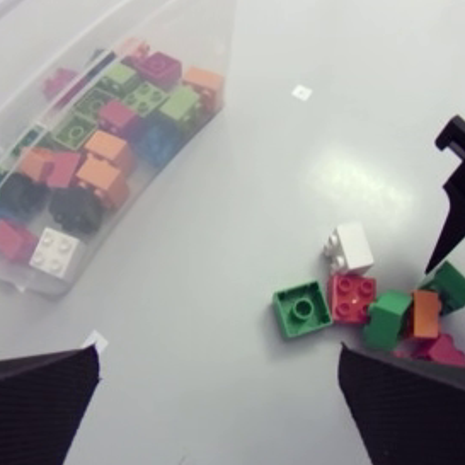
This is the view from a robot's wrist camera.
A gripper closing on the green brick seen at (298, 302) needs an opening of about 0.034 m.
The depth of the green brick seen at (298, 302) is 0.247 m.
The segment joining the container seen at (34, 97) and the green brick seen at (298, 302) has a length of 0.194 m.
